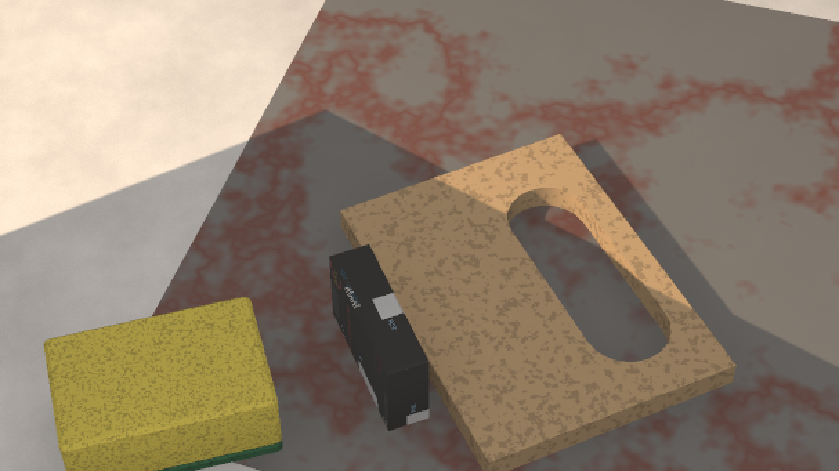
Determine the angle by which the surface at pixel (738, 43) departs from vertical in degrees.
90 degrees
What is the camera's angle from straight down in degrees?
41 degrees
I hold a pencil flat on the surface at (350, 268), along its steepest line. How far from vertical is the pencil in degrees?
90 degrees
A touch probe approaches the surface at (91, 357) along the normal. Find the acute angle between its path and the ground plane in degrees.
90 degrees
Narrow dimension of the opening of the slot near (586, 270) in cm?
4.1 cm
